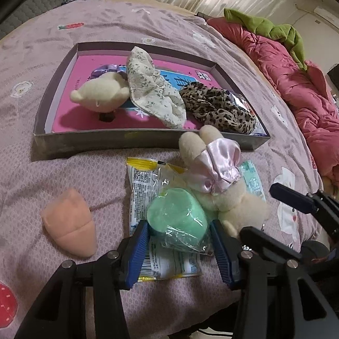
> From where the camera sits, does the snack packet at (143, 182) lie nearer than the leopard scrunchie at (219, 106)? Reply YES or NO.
YES
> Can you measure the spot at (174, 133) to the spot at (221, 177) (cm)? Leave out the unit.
6
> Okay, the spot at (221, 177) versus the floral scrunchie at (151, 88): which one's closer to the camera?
spot at (221, 177)
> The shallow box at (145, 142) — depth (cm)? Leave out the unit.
15
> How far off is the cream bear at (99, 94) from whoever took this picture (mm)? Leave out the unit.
124
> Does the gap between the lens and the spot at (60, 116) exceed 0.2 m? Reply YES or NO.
NO
